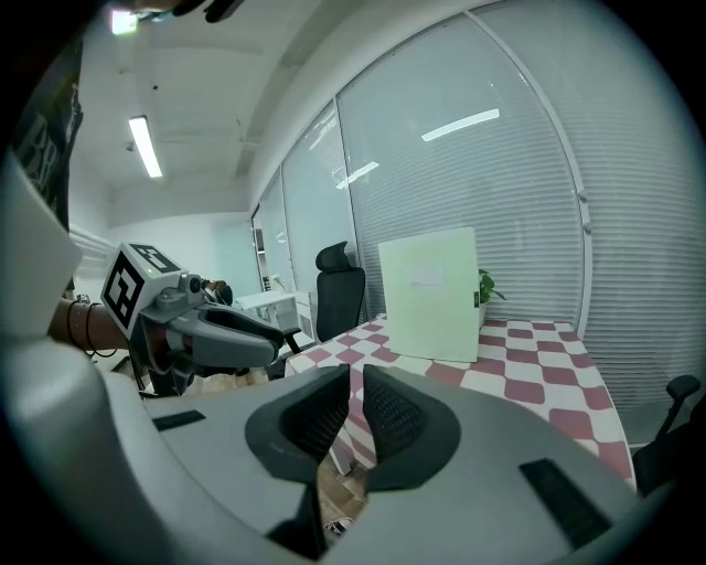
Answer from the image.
- Give the depth of the board at [431, 295] relative to the camera. Measure in centimetres.
- Somewhere near 37.8 centimeters.
- Give the depth of the point at [242, 212] relative to the camera. Measure in centimetres.
- Somewhere near 314.0 centimeters.
- Give the depth of the point at [485, 242] relative to the camera. Measure in centimetres.
- Somewhere near 55.8 centimeters.
- Give the depth of the point at [309, 147] relative to the camera. Measure in centimetres.
- Somewhere near 126.4 centimeters.
- Give the depth of the point at [467, 350] relative to the camera. Measure in centimetres.
- Somewhere near 34.6 centimeters.
